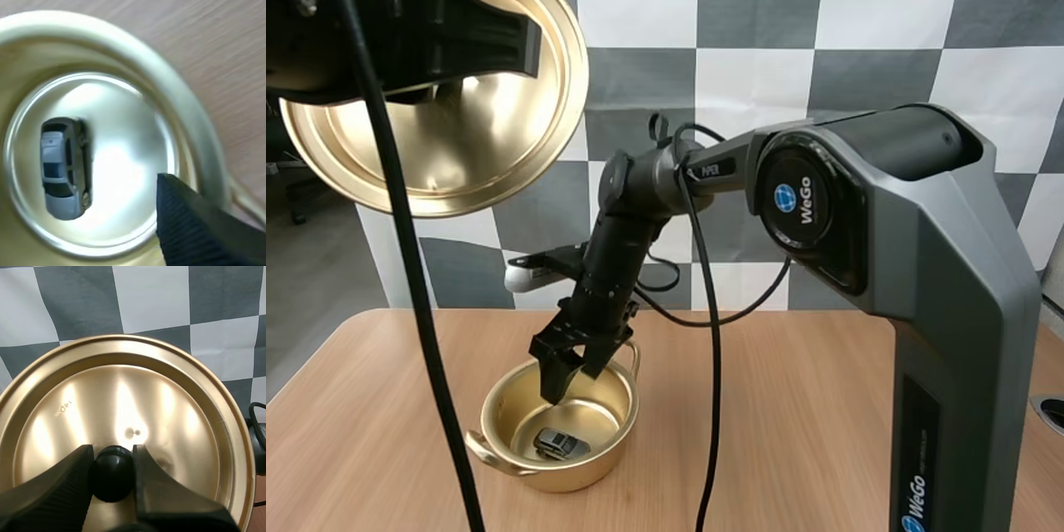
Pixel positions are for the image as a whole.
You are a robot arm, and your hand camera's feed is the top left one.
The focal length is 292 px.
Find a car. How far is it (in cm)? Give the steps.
Position in the image: (64, 168)
Opposite edges: (62, 117), (67, 219)
Apparent size = sqrt((67 - 62)^2 + (219 - 117)^2) = 102 px
Real size: about 6.4 cm
Distance from the camera = focal length * real size / apparent size = 292 * 6.4 / 102 = 18.3 cm
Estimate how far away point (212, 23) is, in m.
0.170
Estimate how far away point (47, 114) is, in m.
0.197
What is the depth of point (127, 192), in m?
0.186
